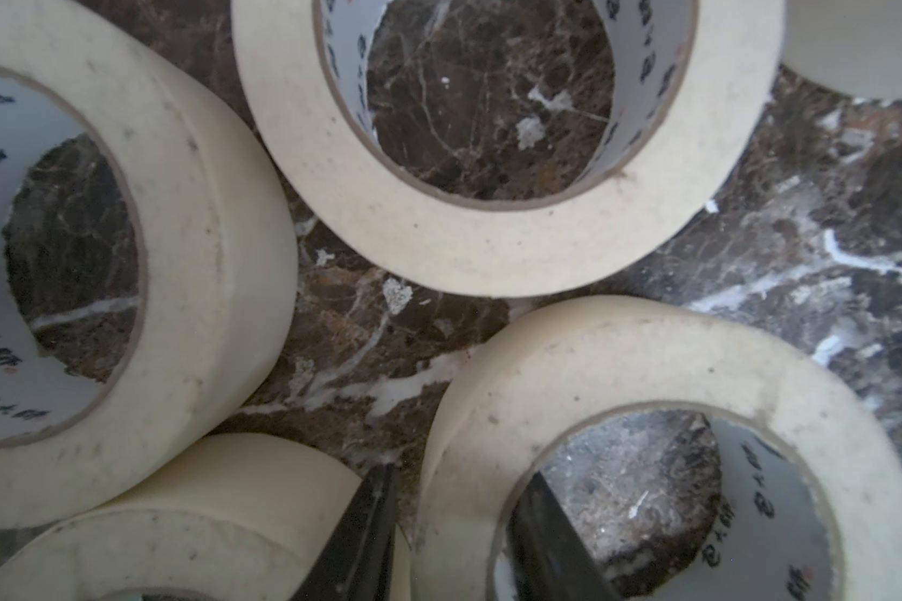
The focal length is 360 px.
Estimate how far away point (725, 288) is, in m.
0.114
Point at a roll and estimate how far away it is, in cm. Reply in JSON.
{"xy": [51, 440], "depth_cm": 8.3}
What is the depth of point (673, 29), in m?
0.081
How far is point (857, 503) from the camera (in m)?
0.080
